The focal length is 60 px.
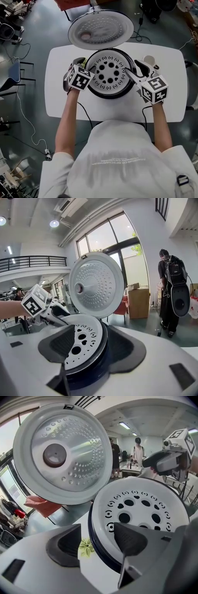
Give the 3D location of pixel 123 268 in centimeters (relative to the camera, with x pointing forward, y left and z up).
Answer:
(259.4, -109.9, 122.7)

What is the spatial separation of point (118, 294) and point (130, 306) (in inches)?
63.91

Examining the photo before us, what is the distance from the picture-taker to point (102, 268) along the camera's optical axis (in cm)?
21.3

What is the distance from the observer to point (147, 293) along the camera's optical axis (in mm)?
1383

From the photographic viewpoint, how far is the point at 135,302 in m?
1.53

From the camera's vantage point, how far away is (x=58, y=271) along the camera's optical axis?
3469mm

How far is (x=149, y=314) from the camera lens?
1664mm

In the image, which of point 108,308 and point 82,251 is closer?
point 108,308

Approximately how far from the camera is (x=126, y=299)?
72.38 inches

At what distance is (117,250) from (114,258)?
0.37m

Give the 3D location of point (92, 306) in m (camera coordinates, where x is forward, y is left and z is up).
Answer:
(0.268, 0.027, -0.039)

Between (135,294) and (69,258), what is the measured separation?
470.1 centimetres

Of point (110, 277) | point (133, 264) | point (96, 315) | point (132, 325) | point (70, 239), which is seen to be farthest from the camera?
point (70, 239)

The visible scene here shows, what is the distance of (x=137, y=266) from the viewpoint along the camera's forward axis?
7.482ft

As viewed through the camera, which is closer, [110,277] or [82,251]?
[110,277]

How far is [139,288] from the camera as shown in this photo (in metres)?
1.45

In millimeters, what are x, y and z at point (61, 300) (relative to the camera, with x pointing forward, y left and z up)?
(5401, 3508, -365)

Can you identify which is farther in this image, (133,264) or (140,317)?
(133,264)

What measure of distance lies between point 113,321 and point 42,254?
5245 millimetres

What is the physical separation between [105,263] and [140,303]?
166.8 cm

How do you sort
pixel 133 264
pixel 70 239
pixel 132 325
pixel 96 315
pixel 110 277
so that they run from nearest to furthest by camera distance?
pixel 110 277, pixel 96 315, pixel 132 325, pixel 133 264, pixel 70 239

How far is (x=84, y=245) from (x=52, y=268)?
2.47m

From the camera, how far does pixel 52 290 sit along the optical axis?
589.4cm
